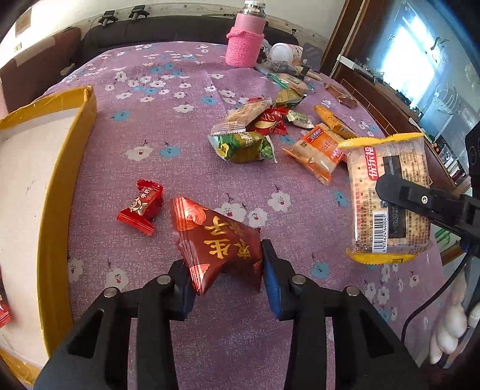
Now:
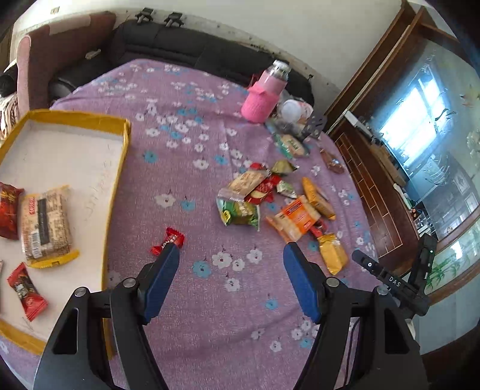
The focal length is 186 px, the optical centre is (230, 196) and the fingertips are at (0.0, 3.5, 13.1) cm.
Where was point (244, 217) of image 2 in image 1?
[250, 147]
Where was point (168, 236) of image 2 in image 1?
[140, 191]
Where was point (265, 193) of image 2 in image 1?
[273, 122]
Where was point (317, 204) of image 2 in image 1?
[342, 129]
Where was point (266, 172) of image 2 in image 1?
[268, 101]
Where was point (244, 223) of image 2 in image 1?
[253, 158]
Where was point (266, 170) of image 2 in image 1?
[268, 100]
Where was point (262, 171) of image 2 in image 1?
[262, 101]
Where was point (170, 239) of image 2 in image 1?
[141, 194]
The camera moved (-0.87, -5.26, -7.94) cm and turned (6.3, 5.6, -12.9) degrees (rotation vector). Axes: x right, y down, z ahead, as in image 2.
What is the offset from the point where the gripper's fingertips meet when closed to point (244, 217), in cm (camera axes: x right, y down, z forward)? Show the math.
Match in image 1: (250, 147)
Lens distortion: small
Corrected for the turn = (250, 147) rotated by (-6.3, -5.6, 12.9) degrees = (240, 172)
Disparity in y = 172 - 217 = -45 px
Pixels from centre = 172 - 196 = -24 px
Depth = (focal length * move down - pixels from centre * move ahead) / disparity = (186 * (-5.26) - (-24) * (-7.94)) / (-45) = (-978.36 - 190.56) / (-45) = -1168.92 / (-45) = 26.0 cm
Right of the camera = (x - centre x) * depth / focal length = (244 - 230) * 26.0 / 186 = 2.0 cm
Down from the camera = (y - centre y) * depth / focal length = (217 - 196) * 26.0 / 186 = 2.9 cm
Offset = (right, down, depth) - fingertips = (2.0, 2.9, 26.0) - (0.0, 3.5, 13.1) = (2.0, -0.6, 12.9) cm
Would the fingertips close on that exact spot? no
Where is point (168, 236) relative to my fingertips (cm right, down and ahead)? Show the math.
Match in image 1: (140, 191)
Lens distortion: small
Corrected for the turn = (140, 191) rotated by (-6.3, -5.6, 12.9) degrees = (118, 188)
Disparity in x = 118 - 168 = -50 px
Pixels from centre = 118 - 230 = -112 px
Depth = (focal length * move right - pixels from centre * move ahead) / disparity = (186 * (-0.87) - (-112) * (-7.94)) / (-50) = (-161.82 - 889.28) / (-50) = -1051.1 / (-50) = 21.0 cm
Right of the camera: about -7.4 cm
Down from the camera: about 4.7 cm
Offset = (right, down, depth) - fingertips = (-7.4, 4.7, 21.0) - (0.0, 3.5, 13.1) = (-7.4, 1.2, 7.9) cm
Would the fingertips close on that exact spot? no
